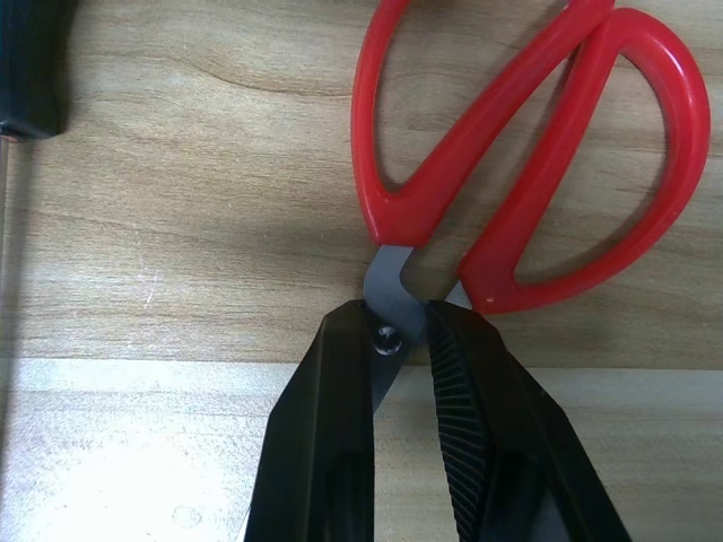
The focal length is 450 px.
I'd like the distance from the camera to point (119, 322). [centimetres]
10.5 cm.
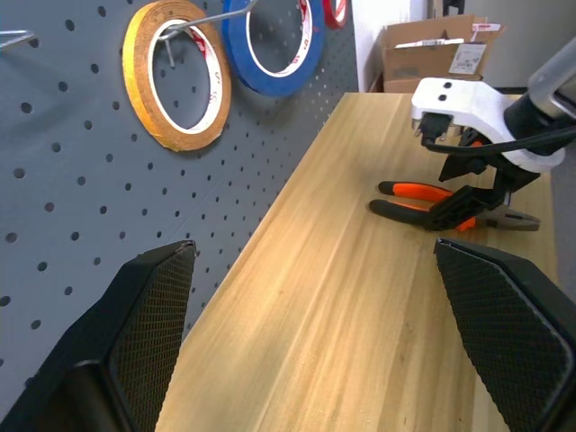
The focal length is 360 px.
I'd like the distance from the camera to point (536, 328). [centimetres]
6.3 cm.
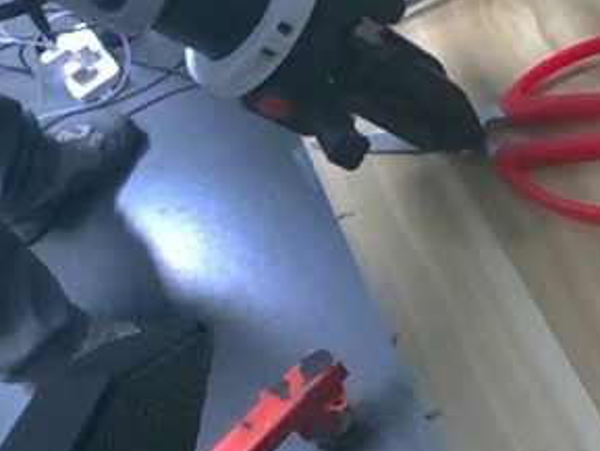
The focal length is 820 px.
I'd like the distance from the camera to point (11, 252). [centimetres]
100.4 cm.
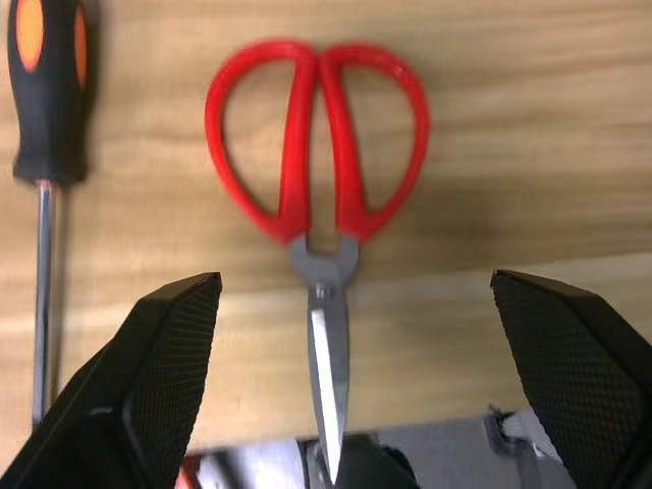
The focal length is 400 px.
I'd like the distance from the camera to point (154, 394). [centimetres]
6.3 cm.
